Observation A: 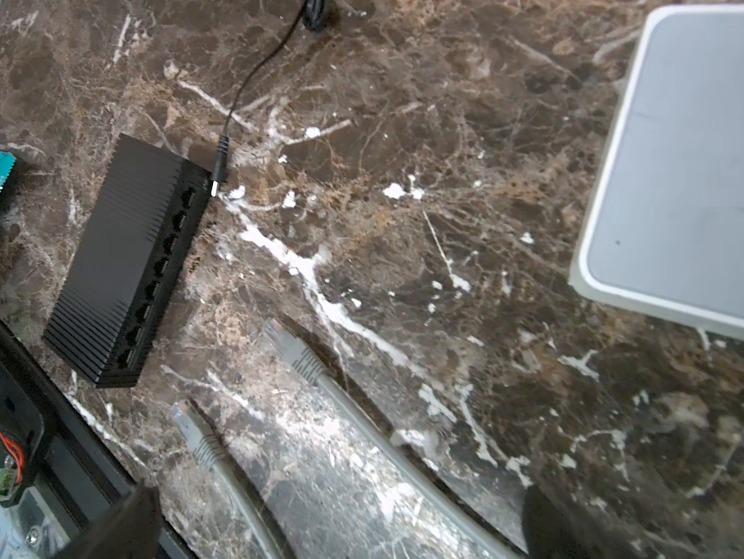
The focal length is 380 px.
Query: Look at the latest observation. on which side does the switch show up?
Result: left
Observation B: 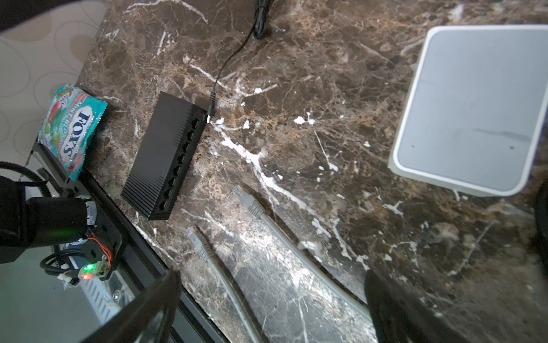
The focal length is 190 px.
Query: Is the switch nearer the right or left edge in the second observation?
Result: left
